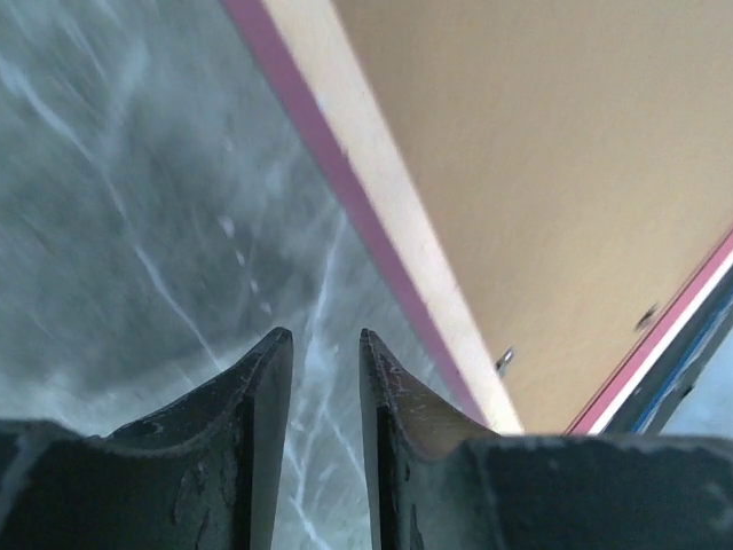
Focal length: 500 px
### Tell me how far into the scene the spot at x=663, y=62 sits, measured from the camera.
225 mm

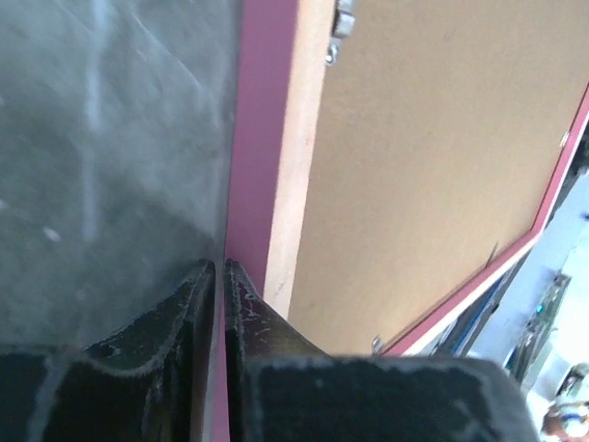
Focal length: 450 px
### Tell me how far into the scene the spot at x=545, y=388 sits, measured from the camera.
1143 mm

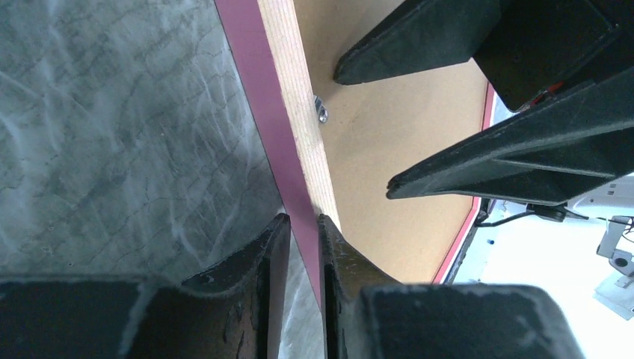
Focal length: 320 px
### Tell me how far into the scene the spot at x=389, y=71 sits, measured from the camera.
149 mm

